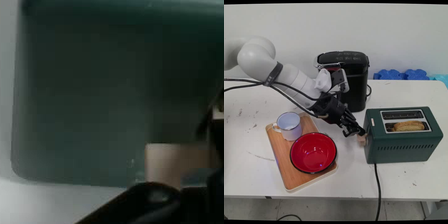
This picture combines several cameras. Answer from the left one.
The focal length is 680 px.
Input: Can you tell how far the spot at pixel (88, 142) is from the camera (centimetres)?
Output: 24.3 cm
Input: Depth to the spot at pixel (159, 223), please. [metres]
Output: 0.137 m
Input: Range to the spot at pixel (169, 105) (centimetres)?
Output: 20.9 cm
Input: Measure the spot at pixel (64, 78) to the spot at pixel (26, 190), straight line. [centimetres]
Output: 11.6 cm
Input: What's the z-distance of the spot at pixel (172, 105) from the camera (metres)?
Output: 0.209 m
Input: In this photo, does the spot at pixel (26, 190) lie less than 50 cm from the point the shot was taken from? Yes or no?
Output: yes
